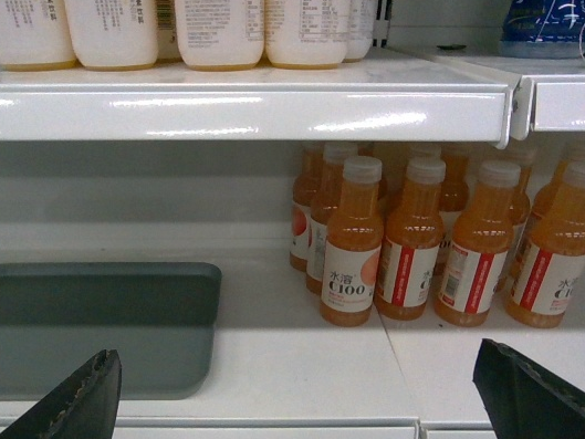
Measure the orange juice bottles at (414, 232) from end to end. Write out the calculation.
Real span ≈ 19.7 cm
Edges: (400, 320), (427, 154)
Span in pixels = sqrt((427 - 400)^2 + (320 - 154)^2) = 168 px
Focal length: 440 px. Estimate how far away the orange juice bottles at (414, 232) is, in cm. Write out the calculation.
Distance = focal length * real span / span in pixels = 440 * 19.7 / 168 = 51.6 cm
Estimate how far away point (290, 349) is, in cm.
49.5
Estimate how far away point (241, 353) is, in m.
0.486
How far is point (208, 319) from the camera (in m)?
0.537
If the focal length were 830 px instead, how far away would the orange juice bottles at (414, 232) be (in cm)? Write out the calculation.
Distance = focal length * real span / span in pixels = 830 * 19.7 / 168 = 97.3 cm
